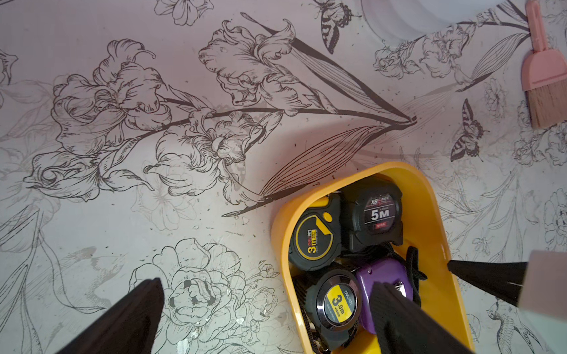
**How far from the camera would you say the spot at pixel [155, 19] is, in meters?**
0.197 m

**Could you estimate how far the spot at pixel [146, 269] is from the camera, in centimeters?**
19.6 cm

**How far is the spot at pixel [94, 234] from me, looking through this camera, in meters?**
0.183 m

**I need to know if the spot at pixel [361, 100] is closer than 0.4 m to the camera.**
Yes

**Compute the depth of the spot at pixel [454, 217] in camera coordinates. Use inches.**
12.9 in

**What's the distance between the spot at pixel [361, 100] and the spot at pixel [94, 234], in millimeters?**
302 mm

